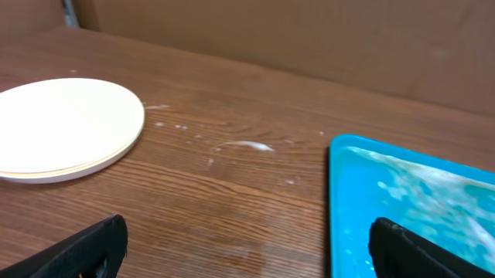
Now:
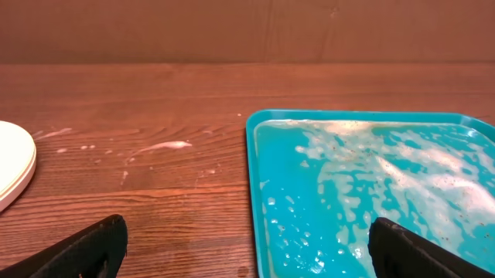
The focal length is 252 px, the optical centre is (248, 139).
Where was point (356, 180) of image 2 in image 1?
[442, 236]
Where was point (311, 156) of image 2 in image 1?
[393, 195]
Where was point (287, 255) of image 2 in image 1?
out of view
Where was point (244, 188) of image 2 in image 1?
[320, 208]
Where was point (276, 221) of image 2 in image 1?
[350, 252]
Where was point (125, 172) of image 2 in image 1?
[211, 159]
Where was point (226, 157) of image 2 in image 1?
[305, 172]
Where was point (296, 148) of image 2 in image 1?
[379, 183]
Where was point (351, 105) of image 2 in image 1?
[441, 153]
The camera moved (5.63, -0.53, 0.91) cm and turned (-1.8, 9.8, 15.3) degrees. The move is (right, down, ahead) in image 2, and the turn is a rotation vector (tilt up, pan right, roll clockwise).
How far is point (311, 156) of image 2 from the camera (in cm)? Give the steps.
In image 1: (393, 195)
Lens distortion: small
With the camera's turn undone = (393, 195) rotated by (1.8, -9.8, -15.3) degrees = (348, 151)
Parallax in x = 348 - 311 = 37 px
Pixels from centre = 348 - 248 = 100 px
Depth = (focal length * move right - pixels from centre * move ahead) / parallax = (252 * 5.63 - 100 * 0.91) / 37 = (1418.76 - 91) / 37 = 1327.76 / 37 = 35.9 cm
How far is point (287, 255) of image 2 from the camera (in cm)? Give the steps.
In image 1: out of view, so can't triangulate
Depth: about 24.0 cm
